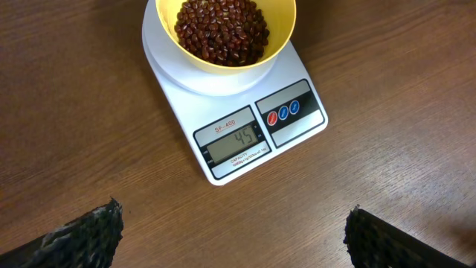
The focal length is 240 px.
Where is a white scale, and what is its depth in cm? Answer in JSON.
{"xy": [248, 112], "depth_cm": 25.7}
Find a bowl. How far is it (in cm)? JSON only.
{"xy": [280, 24], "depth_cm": 23.1}
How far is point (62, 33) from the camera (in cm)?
26.0
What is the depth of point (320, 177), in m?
0.28
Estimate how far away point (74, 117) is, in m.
0.25
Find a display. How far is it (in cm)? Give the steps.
Location: (242, 138)
Endpoints: (210, 154), (253, 132)
Apparent span = √((253 - 210)² + (154 - 132)²) = 48 px
True span ≈ 5.1 cm
Distance from the camera = focal length · true span / apparent span = 240 · 5.1 / 48 = 25.5 cm
